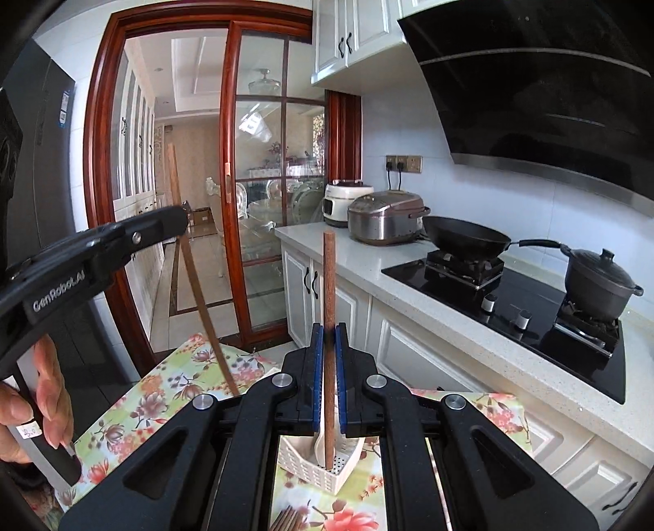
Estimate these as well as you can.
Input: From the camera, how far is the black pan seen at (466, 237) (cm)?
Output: 60.1 cm
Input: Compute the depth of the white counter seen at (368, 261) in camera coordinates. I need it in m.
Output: 0.871 m
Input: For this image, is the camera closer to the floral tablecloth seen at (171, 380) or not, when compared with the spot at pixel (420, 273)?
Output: yes
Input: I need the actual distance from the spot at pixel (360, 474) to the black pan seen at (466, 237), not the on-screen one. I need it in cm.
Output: 59.8 cm
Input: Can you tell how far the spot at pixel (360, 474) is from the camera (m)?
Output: 0.288 m
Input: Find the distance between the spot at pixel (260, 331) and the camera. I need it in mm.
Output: 1637 mm
